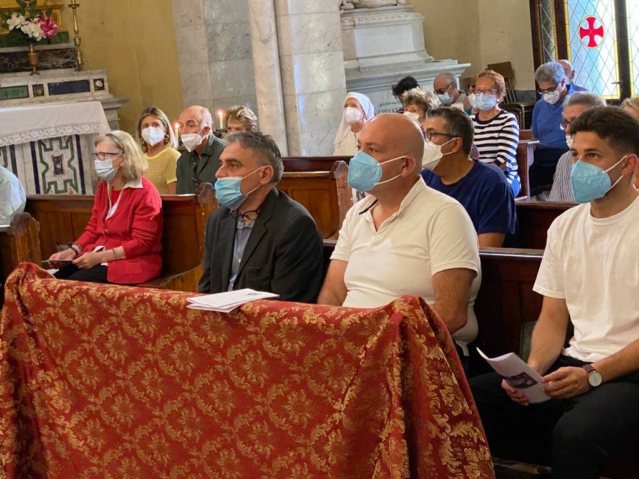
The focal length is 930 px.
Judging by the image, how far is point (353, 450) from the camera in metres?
2.26

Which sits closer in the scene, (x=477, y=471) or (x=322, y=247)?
(x=477, y=471)

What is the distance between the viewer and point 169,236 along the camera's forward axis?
5156 millimetres

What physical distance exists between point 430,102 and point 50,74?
4706 mm

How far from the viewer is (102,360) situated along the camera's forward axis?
2.71 metres

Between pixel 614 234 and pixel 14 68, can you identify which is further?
pixel 14 68

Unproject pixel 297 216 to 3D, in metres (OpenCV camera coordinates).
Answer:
(-0.08, -0.09, 3.48)

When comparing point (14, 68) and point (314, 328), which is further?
point (14, 68)

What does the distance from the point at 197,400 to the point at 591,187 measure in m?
1.26

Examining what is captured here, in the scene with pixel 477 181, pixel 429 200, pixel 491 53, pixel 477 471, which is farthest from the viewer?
pixel 491 53

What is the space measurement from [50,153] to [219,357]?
642cm

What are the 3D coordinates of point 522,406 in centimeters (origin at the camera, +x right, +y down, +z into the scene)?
(60, 50, 276)

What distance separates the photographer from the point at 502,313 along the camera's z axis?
3205 millimetres

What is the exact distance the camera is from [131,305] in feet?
8.61

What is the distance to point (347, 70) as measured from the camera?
380 inches

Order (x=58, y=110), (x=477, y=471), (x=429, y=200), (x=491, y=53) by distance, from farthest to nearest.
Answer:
(x=491, y=53) → (x=58, y=110) → (x=429, y=200) → (x=477, y=471)

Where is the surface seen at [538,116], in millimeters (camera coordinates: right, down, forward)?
(1898, -1066, 8047)

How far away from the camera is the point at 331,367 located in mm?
2283

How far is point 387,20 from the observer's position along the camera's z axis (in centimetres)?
991

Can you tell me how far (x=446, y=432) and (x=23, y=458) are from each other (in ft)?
4.61

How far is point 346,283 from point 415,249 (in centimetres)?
33

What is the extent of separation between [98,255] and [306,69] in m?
4.05

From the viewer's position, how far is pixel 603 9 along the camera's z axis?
11.0 metres
